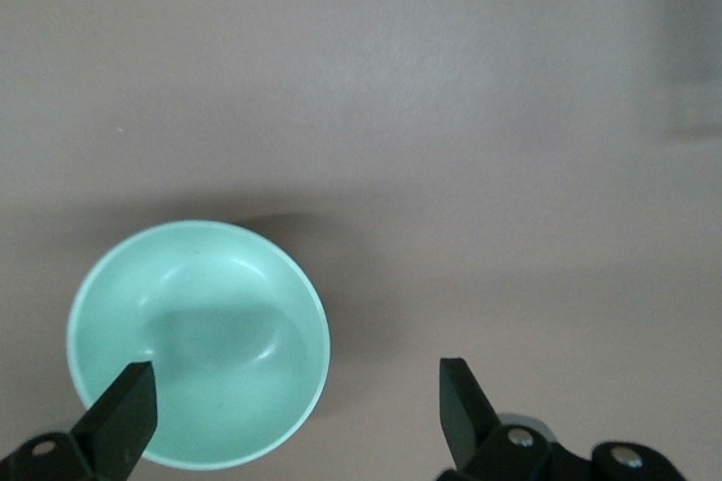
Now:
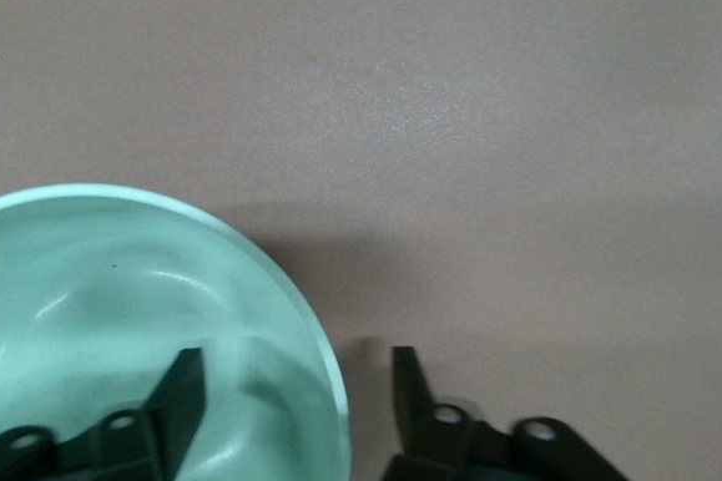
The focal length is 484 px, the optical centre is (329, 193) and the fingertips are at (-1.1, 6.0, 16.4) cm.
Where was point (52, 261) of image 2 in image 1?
[168, 251]
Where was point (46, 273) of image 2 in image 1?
[164, 258]
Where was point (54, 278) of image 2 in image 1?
[167, 260]
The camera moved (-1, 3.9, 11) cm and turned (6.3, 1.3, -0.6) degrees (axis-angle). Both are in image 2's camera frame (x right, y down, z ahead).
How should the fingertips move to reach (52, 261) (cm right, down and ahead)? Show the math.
Match in image 1: (168, 251)
Lens distortion: small
Without the rotation = (168, 251) rotated by (-6.3, -1.3, 0.6) degrees = (152, 305)
Shift in x = 152 - 52 = 100 px
Pixels from centre = 152 - 329 = -177 px
Depth = (focal length × move right - pixels from centre × move ahead) / shift = (484 × (-1) - (-177) × 11) / 100 = (-484 - (-1947)) / 100 = 1463 / 100 = 14.6 cm
Right of the camera = (x - centre x) × depth / focal length = (52 - 329) × 14.6 / 484 = -8.4 cm
Down from the camera = (y - centre y) × depth / focal length = (261 - 193) × 14.6 / 484 = 2.1 cm
Offset = (right, down, depth) - fingertips = (-8.4, 2.1, 14.6) - (-1.1, 6.0, 16.4) = (-7.3, -3.9, -1.8) cm
Between the fingers? no
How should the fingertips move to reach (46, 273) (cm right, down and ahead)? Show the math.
Match in image 1: (164, 258)
Lens distortion: small
Without the rotation = (164, 258) rotated by (-6.3, -1.3, 0.6) degrees = (147, 312)
Shift in x = 147 - 46 = 101 px
Pixels from centre = 147 - 329 = -182 px
Depth = (focal length × move right - pixels from centre × move ahead) / shift = (484 × (-1) - (-182) × 11) / 101 = (-484 - (-2002)) / 101 = 1518 / 101 = 15.0 cm
Right of the camera = (x - centre x) × depth / focal length = (46 - 329) × 15.0 / 484 = -8.8 cm
Down from the camera = (y - centre y) × depth / focal length = (273 - 193) × 15.0 / 484 = 2.5 cm
Offset = (right, down, depth) - fingertips = (-8.8, 2.5, 15.0) - (-1.1, 6.0, 16.4) = (-7.7, -3.5, -1.4) cm
Between the fingers? no
